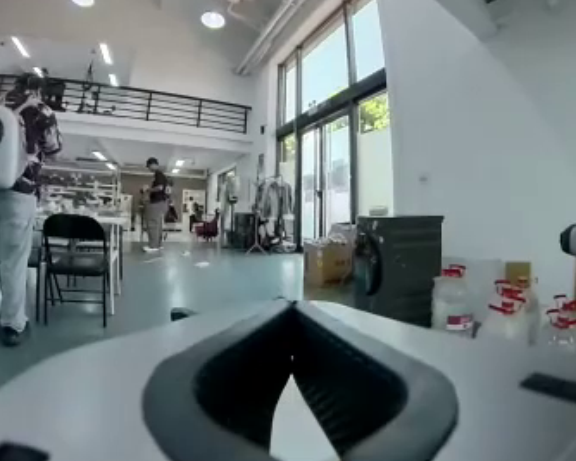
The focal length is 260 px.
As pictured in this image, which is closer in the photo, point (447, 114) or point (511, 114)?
point (511, 114)

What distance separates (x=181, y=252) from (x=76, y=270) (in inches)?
120.54

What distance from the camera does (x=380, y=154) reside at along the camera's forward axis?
325.2 centimetres

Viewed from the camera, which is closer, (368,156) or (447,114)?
(447,114)

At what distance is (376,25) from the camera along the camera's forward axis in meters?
2.959

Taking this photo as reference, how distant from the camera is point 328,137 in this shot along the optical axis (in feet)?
13.587

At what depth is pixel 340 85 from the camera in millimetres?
3757

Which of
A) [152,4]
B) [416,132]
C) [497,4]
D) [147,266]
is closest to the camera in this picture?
[497,4]

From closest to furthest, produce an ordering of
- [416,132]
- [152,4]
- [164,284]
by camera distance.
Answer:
[416,132] → [164,284] → [152,4]

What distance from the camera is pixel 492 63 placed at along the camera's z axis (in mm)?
1527

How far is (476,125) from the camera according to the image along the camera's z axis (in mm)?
1779

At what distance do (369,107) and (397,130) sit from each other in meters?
1.031

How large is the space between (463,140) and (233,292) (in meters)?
2.615

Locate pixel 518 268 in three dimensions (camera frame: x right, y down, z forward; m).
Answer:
(1.713, 0.361, 1.615)

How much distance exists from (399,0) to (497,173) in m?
2.312

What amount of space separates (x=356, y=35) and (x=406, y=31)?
150.9cm

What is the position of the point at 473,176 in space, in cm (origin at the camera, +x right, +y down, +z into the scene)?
(156.0, -39.3, 188.6)

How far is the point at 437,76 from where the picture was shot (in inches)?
79.30

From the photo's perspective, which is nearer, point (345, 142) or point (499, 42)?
point (499, 42)

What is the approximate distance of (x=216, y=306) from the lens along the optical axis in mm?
2315

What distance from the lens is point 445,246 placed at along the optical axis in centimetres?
218.1

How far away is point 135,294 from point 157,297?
0.756 ft

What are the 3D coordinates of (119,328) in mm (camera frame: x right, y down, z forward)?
(-1142, 718, 1626)
